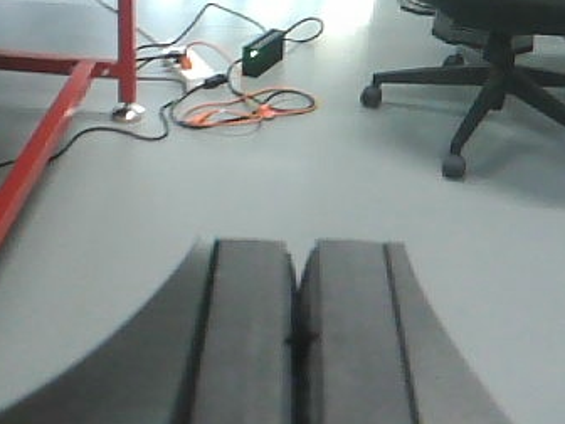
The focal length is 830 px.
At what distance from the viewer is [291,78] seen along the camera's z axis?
232.0 cm

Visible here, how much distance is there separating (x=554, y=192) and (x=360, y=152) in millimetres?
444

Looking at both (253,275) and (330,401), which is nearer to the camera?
(330,401)

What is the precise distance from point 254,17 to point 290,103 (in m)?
0.683

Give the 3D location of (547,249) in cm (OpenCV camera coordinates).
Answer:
(52.7, 7.4, 167.7)

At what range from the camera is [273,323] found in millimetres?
101

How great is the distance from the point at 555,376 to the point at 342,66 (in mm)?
1236

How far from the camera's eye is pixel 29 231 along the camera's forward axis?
1.597 meters

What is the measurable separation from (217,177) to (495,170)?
63.3 cm

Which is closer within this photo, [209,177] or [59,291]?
[59,291]

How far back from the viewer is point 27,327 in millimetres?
1389

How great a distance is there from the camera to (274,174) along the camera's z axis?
1.865 m

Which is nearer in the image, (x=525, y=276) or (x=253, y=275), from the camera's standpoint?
(x=253, y=275)

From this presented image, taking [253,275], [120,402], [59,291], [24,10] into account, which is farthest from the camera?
[24,10]

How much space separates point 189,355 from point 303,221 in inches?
66.73

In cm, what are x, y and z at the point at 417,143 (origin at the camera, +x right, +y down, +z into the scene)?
(32.5, -16.3, 198.5)

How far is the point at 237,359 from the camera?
94mm

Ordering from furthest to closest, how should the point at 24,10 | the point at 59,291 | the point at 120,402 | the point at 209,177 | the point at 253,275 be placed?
the point at 24,10 → the point at 209,177 → the point at 59,291 → the point at 253,275 → the point at 120,402

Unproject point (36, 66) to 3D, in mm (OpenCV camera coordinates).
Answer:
(-609, -359, 2029)

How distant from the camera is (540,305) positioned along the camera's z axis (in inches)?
60.59

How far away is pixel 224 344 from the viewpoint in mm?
96

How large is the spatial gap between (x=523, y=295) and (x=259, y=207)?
547mm

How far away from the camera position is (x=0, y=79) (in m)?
2.171
